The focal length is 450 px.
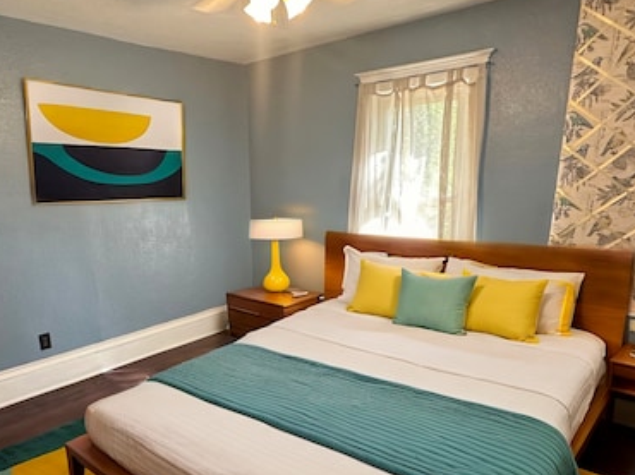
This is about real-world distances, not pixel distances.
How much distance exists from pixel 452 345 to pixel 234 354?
46.4 inches

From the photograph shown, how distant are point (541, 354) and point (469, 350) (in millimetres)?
348

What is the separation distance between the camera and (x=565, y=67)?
112 inches

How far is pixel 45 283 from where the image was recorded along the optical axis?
2995 millimetres

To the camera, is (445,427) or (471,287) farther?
(471,287)

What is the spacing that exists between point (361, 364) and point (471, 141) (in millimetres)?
1729

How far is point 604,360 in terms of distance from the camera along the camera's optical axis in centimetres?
263

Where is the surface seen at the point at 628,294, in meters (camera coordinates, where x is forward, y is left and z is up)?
(2.67, -1.73, -0.34)

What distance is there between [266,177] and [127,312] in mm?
1758

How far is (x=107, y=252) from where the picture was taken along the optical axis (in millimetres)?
3352

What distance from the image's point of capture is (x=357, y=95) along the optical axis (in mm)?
3609

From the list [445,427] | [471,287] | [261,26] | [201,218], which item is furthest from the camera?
[201,218]

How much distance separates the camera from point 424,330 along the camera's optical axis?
2700 millimetres

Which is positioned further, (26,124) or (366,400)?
(26,124)

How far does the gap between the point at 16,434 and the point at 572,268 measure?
349 centimetres

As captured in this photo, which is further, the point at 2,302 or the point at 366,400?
the point at 2,302

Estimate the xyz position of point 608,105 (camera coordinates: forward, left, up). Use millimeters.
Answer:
(2719, -1589, 710)

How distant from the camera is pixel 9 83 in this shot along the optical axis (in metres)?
2.77

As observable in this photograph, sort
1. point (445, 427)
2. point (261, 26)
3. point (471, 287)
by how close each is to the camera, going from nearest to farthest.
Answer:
point (445, 427), point (471, 287), point (261, 26)

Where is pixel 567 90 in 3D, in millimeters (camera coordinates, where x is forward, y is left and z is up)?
(2855, -1436, 840)

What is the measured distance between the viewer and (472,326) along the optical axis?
268cm

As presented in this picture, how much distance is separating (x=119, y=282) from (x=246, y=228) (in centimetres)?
142

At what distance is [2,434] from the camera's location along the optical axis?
2437mm
